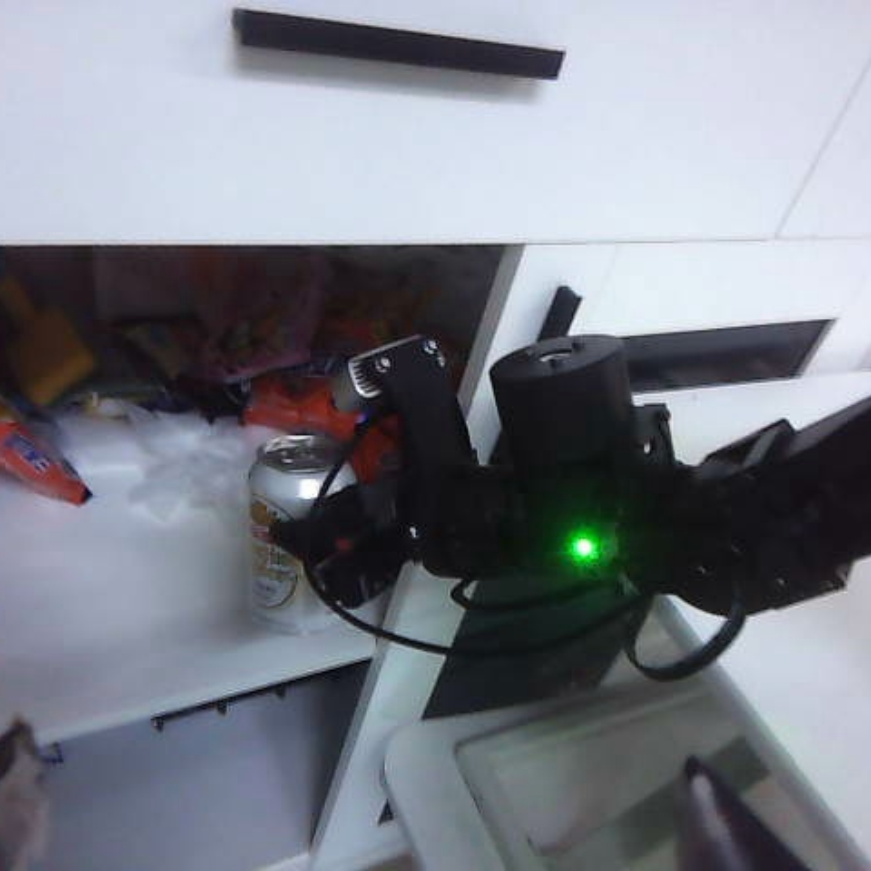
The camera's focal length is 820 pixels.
Query: Which way should the wrist camera pan, left or right, to bring the drawer handle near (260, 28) to the middle of the image?
Result: left
Query: If a tool sits on the left side of the drawer handle in the camera's view and pushes it sideways, will the drawer handle move away from the gripper?
Result: no
